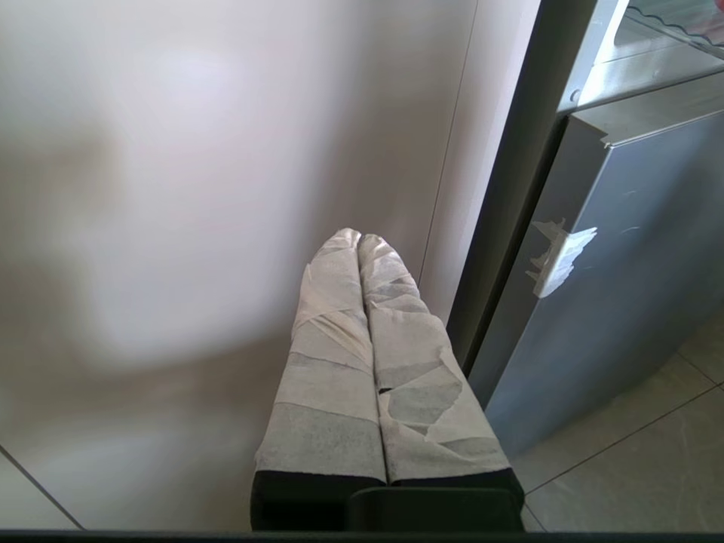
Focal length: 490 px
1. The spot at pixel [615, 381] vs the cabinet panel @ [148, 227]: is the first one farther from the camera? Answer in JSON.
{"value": true}
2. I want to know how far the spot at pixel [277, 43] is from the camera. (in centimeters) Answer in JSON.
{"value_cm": 30.7}
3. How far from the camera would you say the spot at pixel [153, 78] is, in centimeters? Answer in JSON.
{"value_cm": 28.0}
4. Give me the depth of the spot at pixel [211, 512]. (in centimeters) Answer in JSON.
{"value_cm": 69.9}
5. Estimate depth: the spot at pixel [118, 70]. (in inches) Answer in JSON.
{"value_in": 10.5}
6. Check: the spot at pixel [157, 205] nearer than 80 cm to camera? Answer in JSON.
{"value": true}
